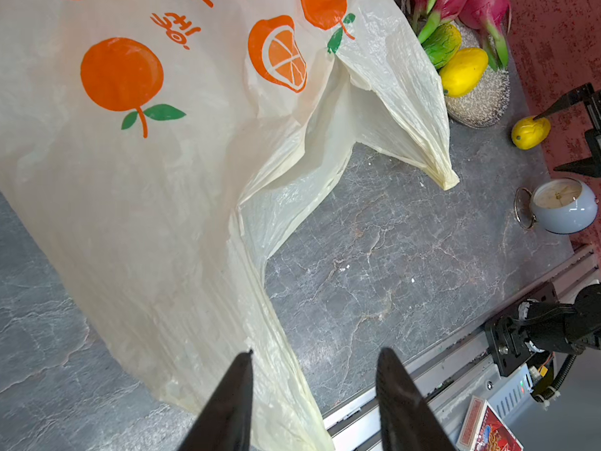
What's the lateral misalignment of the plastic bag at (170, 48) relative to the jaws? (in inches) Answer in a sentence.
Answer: Seen from the wrist camera, the plastic bag is offset from the fingertips by 3.3 inches to the left.
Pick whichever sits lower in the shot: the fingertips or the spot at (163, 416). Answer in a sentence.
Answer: In the shot, the spot at (163, 416) appears lower than the fingertips.
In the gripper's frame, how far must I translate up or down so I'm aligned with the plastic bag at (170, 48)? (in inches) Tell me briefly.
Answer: You'd move 2.6 inches up.
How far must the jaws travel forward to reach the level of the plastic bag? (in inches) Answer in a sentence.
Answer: The fingertips would draw level with the plastic bag after a forward move of 5.5 inches.
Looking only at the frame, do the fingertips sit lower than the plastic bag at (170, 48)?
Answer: Yes.
